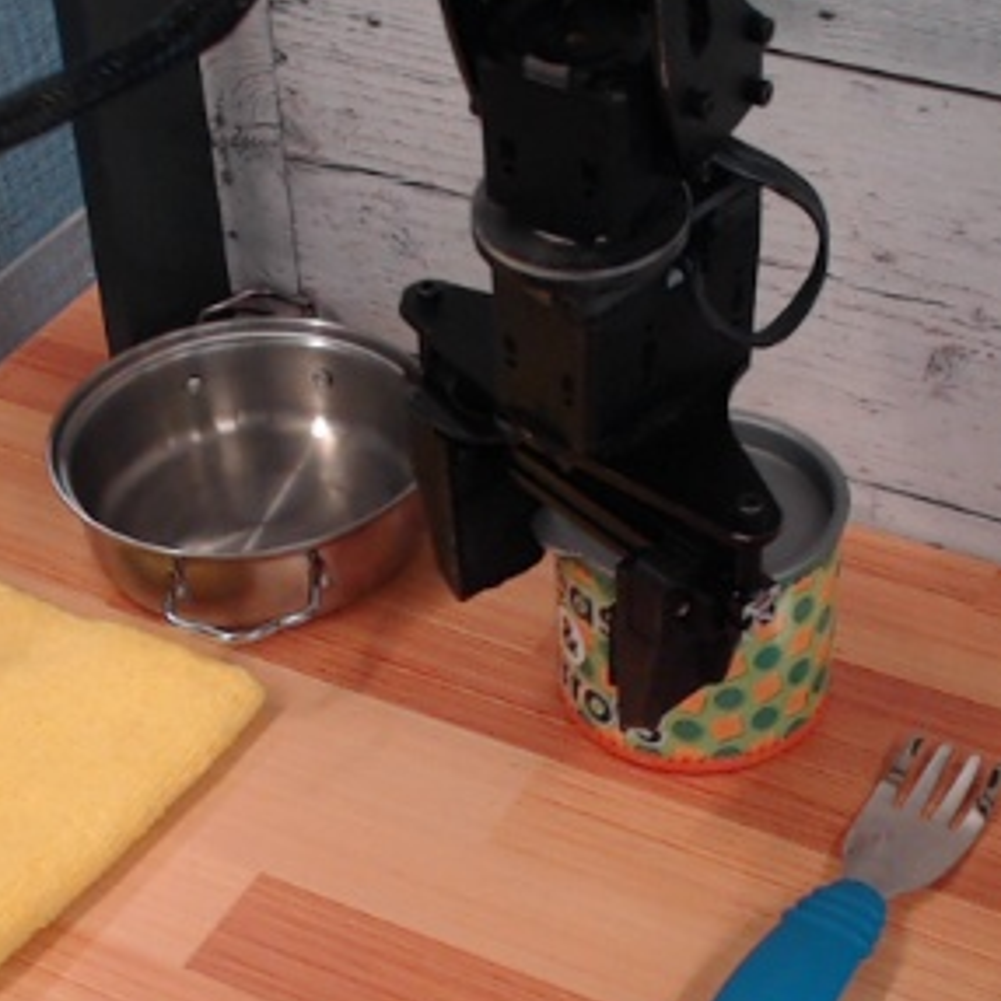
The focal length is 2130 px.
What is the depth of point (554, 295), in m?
0.387
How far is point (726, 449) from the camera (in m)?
0.409
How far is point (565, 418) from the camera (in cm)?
40.7
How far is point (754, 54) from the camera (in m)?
0.376
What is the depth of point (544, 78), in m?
0.356
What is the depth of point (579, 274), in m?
0.374
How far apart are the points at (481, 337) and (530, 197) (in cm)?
5.9
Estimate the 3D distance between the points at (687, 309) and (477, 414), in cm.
6.0
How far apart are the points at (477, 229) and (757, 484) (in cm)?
7.1
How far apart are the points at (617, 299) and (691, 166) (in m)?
0.029
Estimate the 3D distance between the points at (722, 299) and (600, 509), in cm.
4.8
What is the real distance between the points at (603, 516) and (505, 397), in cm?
3.1
